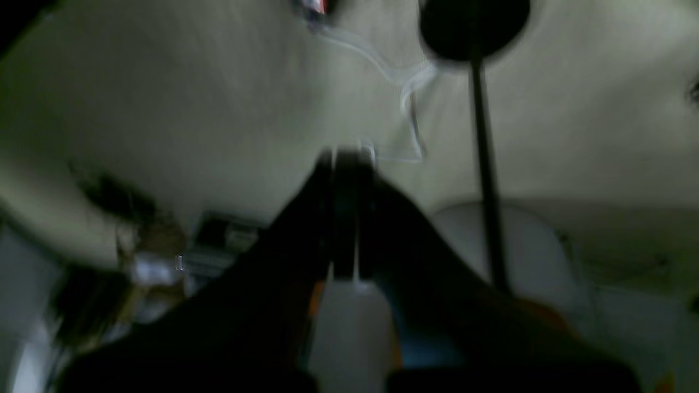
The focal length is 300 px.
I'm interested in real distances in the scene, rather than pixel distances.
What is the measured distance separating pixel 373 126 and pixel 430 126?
0.17 m

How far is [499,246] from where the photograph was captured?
0.27 metres

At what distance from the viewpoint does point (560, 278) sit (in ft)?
3.44

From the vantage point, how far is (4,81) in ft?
3.56

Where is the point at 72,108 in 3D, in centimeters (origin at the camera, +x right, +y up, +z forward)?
(-108.1, 34.5, 114.9)

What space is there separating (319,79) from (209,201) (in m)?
1.10

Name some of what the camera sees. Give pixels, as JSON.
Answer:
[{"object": "black stand pole", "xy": [486, 180]}]

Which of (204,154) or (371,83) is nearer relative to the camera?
(371,83)

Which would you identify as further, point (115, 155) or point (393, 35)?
point (115, 155)

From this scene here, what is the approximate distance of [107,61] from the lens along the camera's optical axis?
3.005ft

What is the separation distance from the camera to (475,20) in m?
0.60

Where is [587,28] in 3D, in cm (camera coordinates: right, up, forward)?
(47.8, 34.0, 59.5)

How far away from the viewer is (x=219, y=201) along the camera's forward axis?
5.239ft

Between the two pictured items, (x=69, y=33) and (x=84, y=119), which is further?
(x=84, y=119)

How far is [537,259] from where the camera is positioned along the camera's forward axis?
104.7 cm

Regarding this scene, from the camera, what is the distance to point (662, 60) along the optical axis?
61.5 centimetres

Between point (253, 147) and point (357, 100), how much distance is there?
492mm

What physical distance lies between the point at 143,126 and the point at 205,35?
0.60 meters
